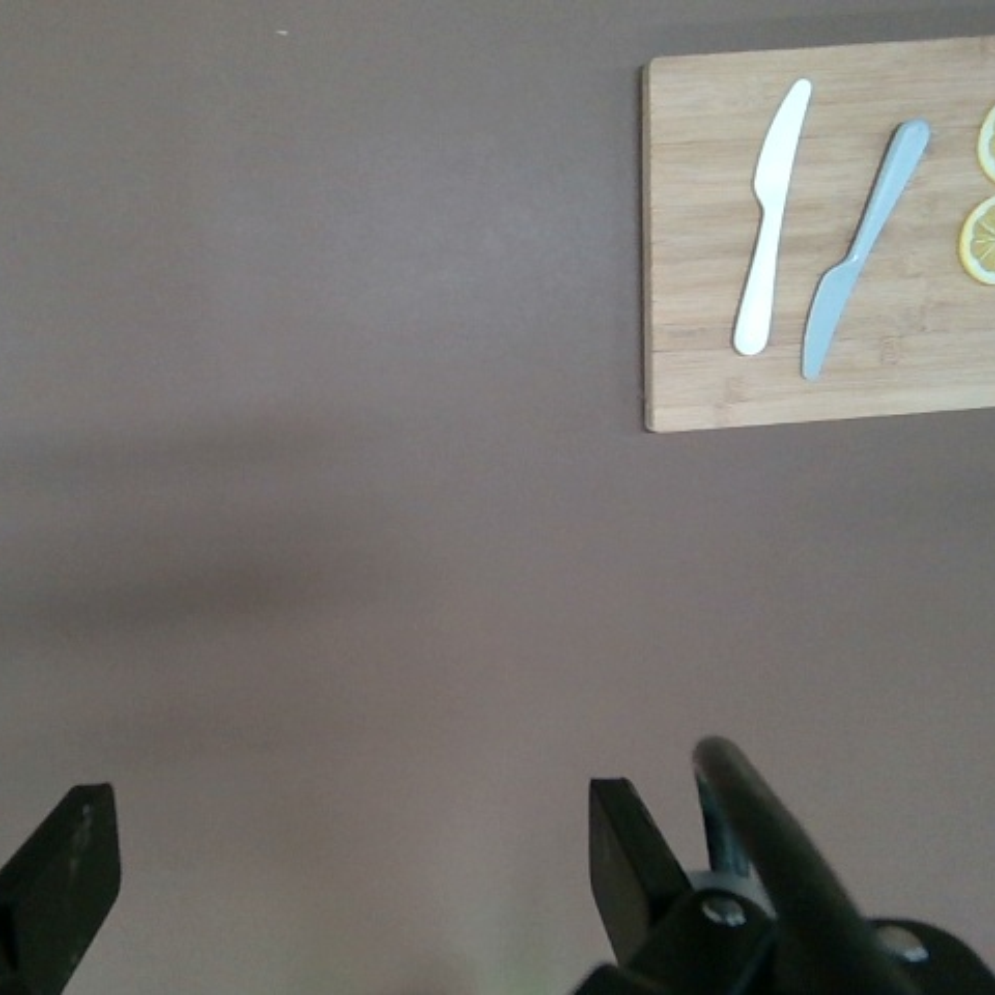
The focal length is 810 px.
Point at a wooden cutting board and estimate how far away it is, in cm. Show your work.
Pixel: (927, 340)
Edges: (843, 48), (867, 416)
Apparent size = √((867 − 843)² + (416 − 48)²) = 369 px
Actual size ≈ 24.0 cm
Depth = focal length × actual size ÷ apparent size = 810 × 24.0 ÷ 369 = 52.7 cm
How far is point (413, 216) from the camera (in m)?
0.52
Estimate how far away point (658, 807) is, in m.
0.63
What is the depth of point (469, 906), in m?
0.64
